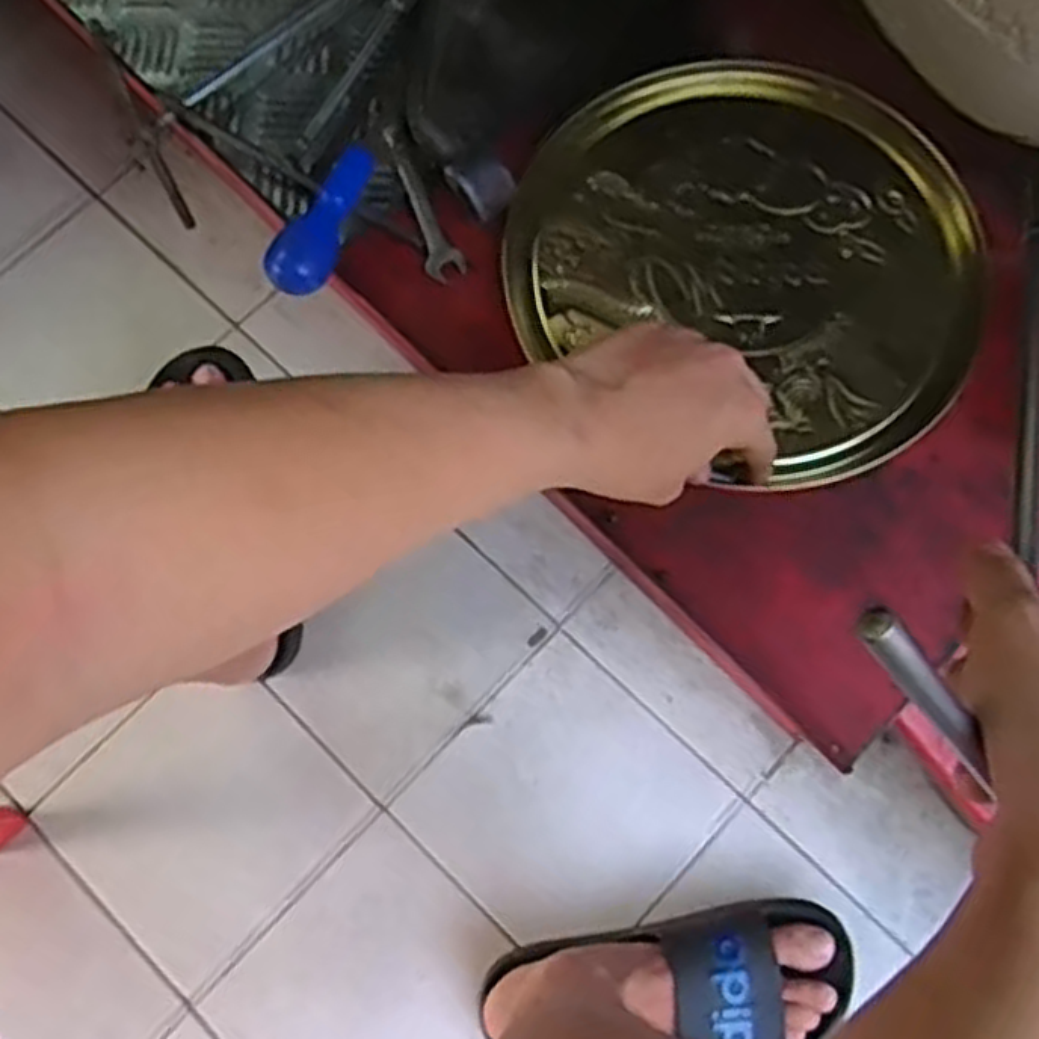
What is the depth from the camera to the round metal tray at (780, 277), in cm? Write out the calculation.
Edge pixels: (502, 274), (986, 274)
True size across the line of sight ≈ 27.3 cm
Apparent size = 986 − 502 = 484 px
Focal length ≈ 1060 px
Distance from the camera = focal length × true size / apparent size = 1060 × 27.3 / 484 = 59.8 cm
